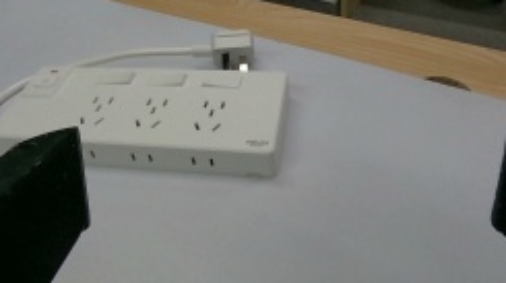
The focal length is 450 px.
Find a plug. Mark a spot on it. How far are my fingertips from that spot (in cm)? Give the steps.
Where the fingertips would meet: pixel (284, 139), depth: about 11.2 cm
Plug: pixel (230, 42), depth: about 37.1 cm
Ahead = object depth - fingertip depth = 37.1 - 11.2 = 25.9 cm
Right of the fingertips: about -2.4 cm
Down from the fingertips: about -6.5 cm
Total distance = sqrt(ahead^2 + right^2 + down^2) = sqrt(25.9^2 + (-2.4)^2 + (-6.5)^2) = 26.8 cm
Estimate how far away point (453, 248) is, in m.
0.249
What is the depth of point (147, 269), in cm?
25.8
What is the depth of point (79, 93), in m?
0.352
